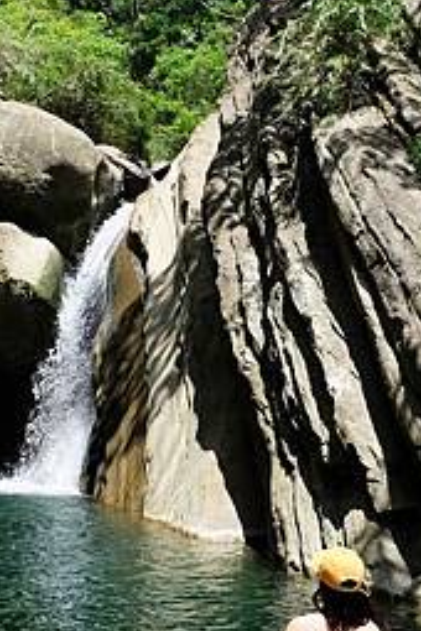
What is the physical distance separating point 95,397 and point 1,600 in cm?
919

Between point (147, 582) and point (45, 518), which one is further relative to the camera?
point (45, 518)

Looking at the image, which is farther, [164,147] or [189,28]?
[189,28]

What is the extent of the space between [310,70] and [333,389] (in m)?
5.51

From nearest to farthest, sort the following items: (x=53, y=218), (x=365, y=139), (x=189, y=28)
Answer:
(x=365, y=139) < (x=53, y=218) < (x=189, y=28)

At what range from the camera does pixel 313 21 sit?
51.8 feet

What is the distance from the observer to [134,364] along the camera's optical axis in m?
17.9

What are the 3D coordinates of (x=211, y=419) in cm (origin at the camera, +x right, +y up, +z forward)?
(2, -156, 1612)

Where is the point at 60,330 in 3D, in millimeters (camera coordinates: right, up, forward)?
(-2853, -273, 20286)

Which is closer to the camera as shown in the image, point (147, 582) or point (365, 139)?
point (147, 582)

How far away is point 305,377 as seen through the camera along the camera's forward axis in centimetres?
1296

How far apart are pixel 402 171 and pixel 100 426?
8224 mm

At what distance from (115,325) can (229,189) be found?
354 cm

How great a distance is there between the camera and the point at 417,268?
11.4 metres

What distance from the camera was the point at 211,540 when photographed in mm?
14354

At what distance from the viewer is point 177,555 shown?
1301cm

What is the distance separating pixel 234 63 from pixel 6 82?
5.02m

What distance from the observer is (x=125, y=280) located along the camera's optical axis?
1935cm

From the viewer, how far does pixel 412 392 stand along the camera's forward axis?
36.0ft

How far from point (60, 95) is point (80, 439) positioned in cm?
1107

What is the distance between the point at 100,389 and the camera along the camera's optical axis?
62.4ft

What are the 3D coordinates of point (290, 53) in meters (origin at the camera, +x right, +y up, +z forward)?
(1.22, 4.00, 16.04)

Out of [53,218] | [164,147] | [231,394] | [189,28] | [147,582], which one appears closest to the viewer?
[147,582]
